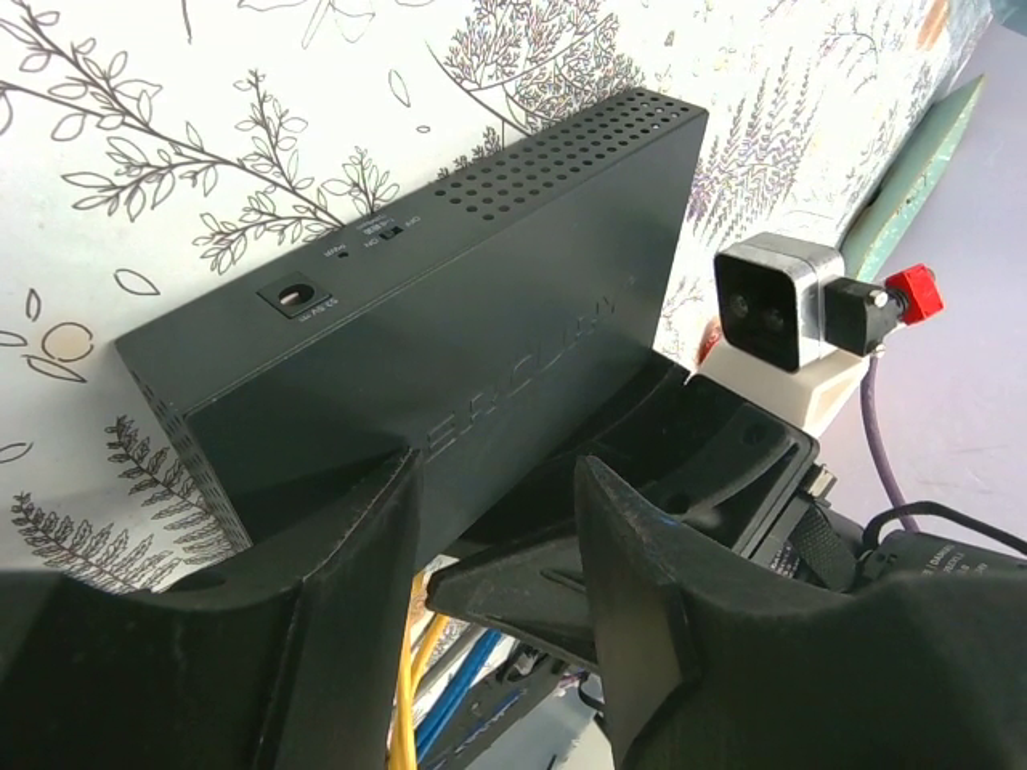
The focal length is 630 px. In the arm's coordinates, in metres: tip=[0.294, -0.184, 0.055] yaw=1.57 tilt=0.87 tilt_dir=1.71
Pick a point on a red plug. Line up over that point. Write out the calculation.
Red plug: at (918, 287)
Where the gripper would land: (443, 432)
Error right in the image ≈ 0.163 m
Error up in the image ≈ -0.009 m (as if seen from straight overhead; perspective puts the point's pixel above the landing spot)
Image right, in the arm's axes = (cos(yaw), sin(yaw)) = (cos(1.57), sin(1.57)) = (0.001, 1.000)
Image up, in the arm's axes = (-sin(yaw), cos(yaw)) = (-1.000, 0.001)
Move = error right * image right + error up * image up = 0.163 * (0.001, 1.000) + (-0.009) * (-1.000, 0.001) = (0.009, 0.163) m
New position = tip + move = (0.294, -0.184) + (0.009, 0.163) = (0.303, -0.021) m
Distance to move = sqrt(0.009^2 + 0.163^2) = 0.163 m
Lined up before the move (within 0.02 m)? 0.163 >= 0.02, so no
